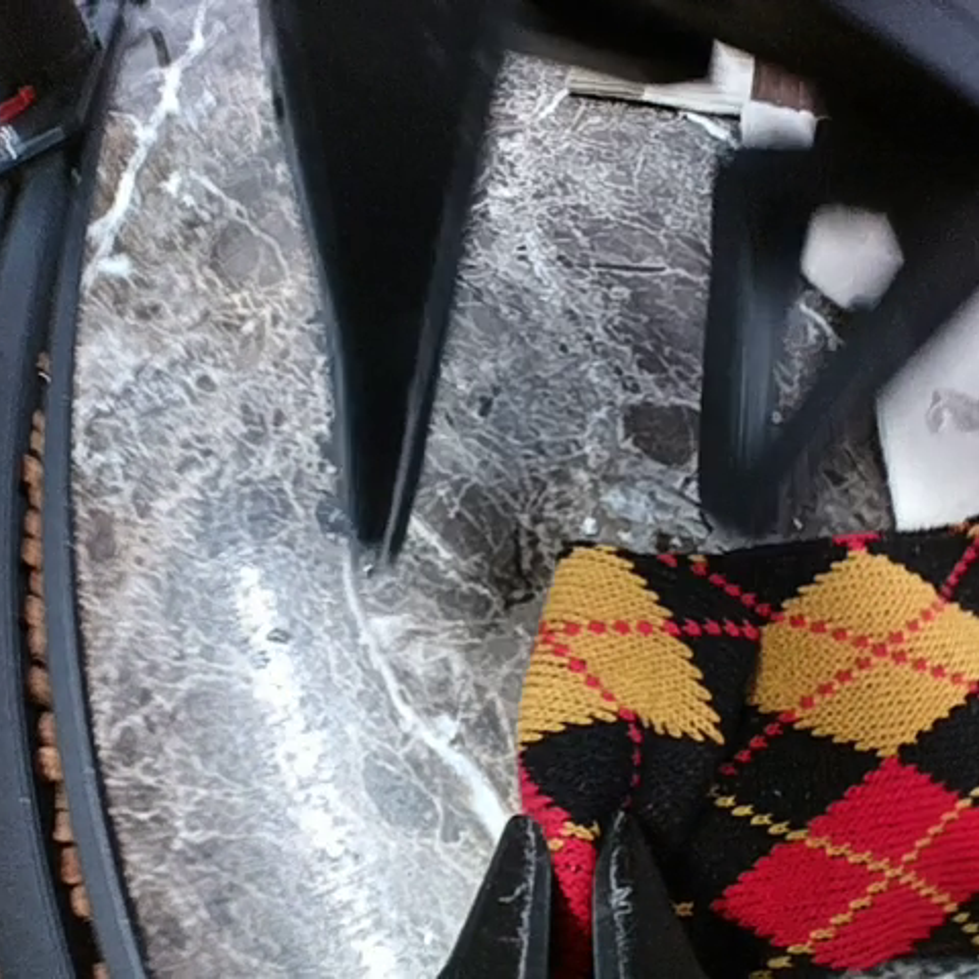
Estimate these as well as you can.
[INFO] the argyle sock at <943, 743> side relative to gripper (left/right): Right
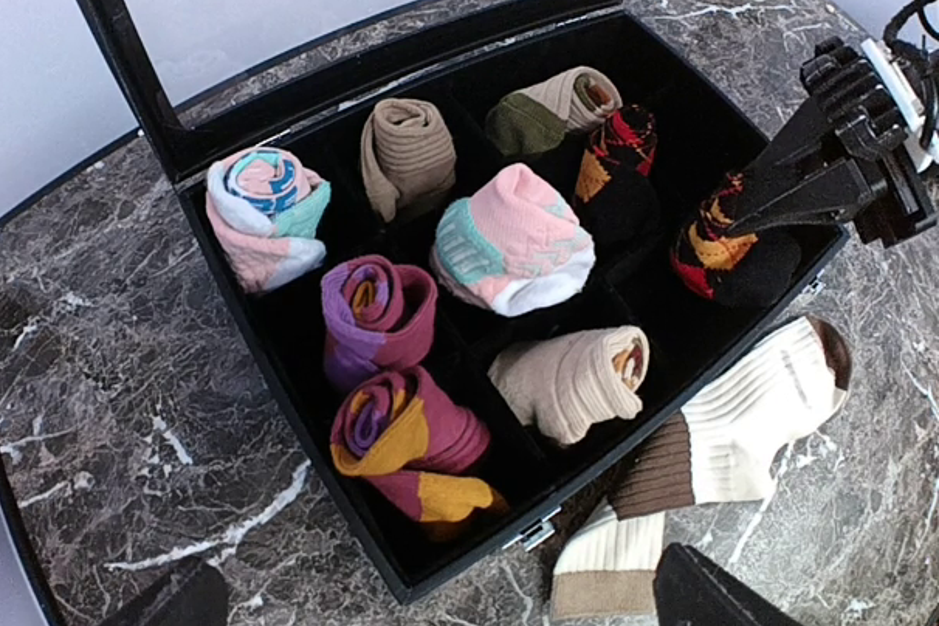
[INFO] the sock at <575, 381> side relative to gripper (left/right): Right
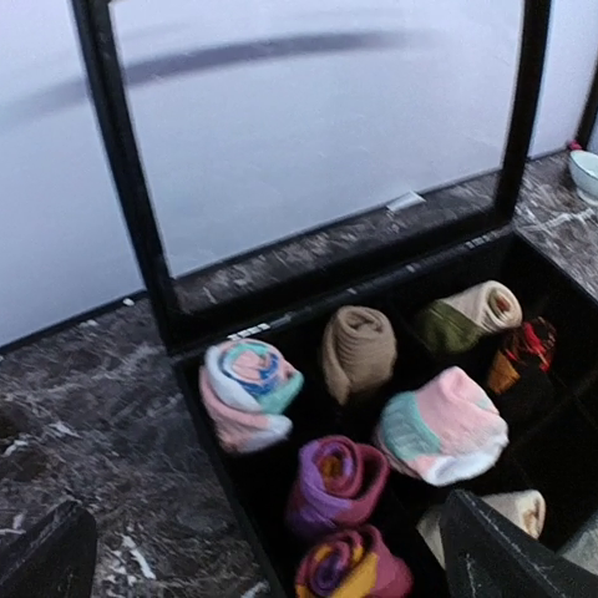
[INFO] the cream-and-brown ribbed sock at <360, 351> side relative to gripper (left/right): Right
